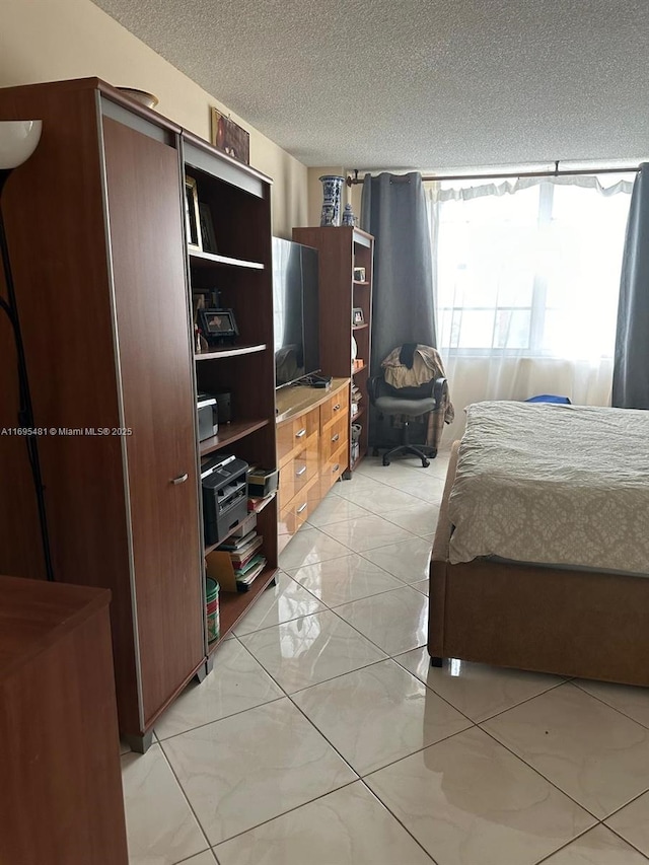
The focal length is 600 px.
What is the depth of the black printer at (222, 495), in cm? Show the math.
Edge pixels: (219, 457), (219, 542)
Physical size: about 32.0 cm
Size in pixels = 542 - 457 = 85 px
Depth = focal length * physical size / size in pixels = 600 * 32.0 / 85 = 225.9 cm
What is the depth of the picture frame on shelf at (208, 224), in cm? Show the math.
Edge pixels: (204, 203), (210, 253)
Physical size: about 20.9 cm
Size in pixels = sqrt((210 - 204)^2 + (253 - 203)^2) = 50 px
Depth = focal length * physical size / size in pixels = 600 * 20.9 / 50 = 250.8 cm
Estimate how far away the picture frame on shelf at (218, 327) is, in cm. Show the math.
Edge pixels: (199, 327), (237, 327)
Physical size: about 15.5 cm
Size in pixels = 237 - 199 = 38 px
Depth = focal length * physical size / size in pixels = 600 * 15.5 / 38 = 244.7 cm
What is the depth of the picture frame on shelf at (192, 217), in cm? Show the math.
Edge pixels: (189, 176), (195, 248)
Physical size: about 26.3 cm
Size in pixels = sqrt((195 - 189)^2 + (248 - 176)^2) = 72 px
Depth = focal length * physical size / size in pixels = 600 * 26.3 / 72 = 219.2 cm
